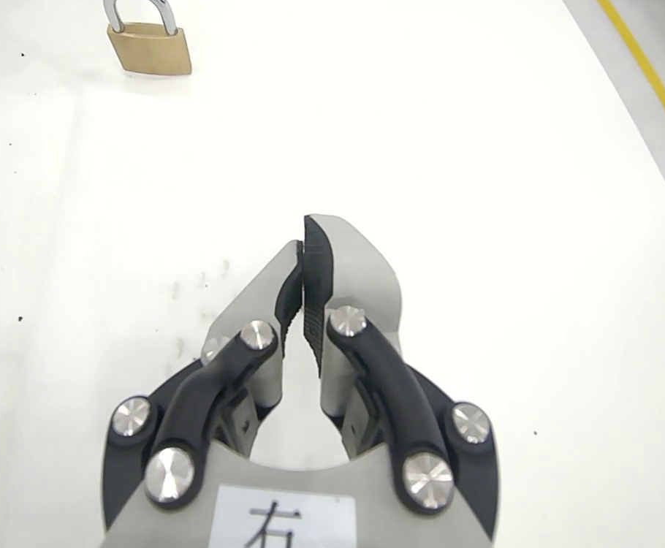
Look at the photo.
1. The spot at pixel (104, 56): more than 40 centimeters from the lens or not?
no
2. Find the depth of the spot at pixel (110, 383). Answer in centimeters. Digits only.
17.2
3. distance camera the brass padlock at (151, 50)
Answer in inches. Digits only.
7.5
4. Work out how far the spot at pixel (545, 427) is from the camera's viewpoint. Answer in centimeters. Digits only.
21.8
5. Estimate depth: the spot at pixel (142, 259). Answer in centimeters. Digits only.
18.7
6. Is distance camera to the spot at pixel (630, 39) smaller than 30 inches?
no
